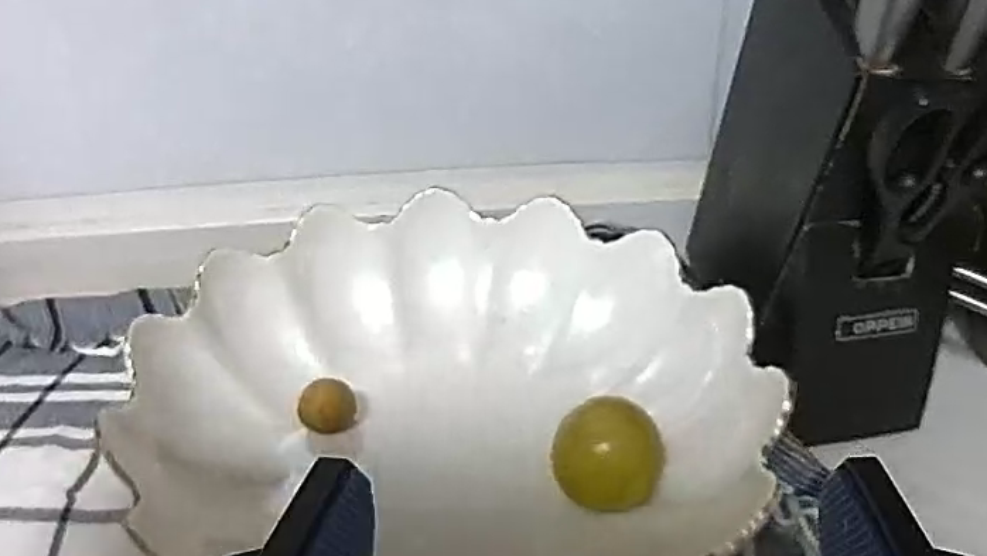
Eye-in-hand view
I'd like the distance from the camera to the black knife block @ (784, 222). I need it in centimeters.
36.2 cm
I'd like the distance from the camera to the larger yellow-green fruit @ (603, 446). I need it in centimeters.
34.0 cm
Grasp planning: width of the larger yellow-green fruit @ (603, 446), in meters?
0.045 m
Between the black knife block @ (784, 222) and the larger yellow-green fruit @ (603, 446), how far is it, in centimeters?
11.9 cm
